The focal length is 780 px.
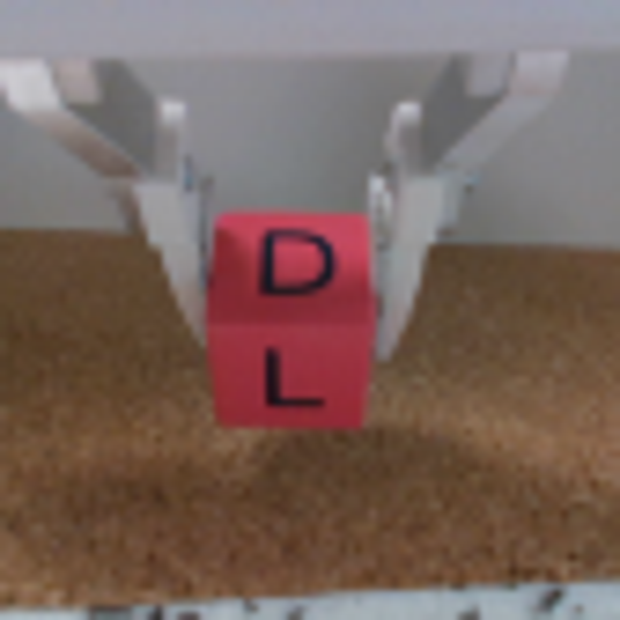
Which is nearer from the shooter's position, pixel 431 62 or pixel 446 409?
pixel 446 409

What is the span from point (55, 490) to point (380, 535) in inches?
2.97

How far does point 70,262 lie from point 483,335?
0.600ft

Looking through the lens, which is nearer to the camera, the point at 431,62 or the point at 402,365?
the point at 402,365

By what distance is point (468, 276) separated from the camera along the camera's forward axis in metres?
0.367

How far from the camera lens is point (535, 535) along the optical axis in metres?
0.177

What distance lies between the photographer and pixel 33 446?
198 mm

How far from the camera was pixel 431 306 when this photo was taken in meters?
0.324

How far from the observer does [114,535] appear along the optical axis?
0.167 meters

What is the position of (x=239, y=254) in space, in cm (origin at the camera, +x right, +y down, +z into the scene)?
(-1.7, -1.2, 16.7)

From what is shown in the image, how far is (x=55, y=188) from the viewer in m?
0.389

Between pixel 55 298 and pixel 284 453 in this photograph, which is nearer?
pixel 284 453

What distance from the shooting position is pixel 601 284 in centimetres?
37.0

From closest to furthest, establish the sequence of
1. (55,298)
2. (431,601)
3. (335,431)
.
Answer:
(431,601)
(335,431)
(55,298)

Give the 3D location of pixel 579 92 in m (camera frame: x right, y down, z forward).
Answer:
(0.135, -0.113, 0.403)

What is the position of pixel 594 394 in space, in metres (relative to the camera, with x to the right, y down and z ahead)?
(0.089, 0.027, 0.251)

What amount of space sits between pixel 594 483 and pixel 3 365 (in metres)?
0.174

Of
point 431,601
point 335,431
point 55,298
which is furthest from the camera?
point 55,298

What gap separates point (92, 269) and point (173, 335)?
8.5 centimetres

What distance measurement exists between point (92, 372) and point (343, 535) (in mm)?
106

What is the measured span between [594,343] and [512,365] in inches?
1.81

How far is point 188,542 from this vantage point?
0.166m

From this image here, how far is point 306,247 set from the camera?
168 mm
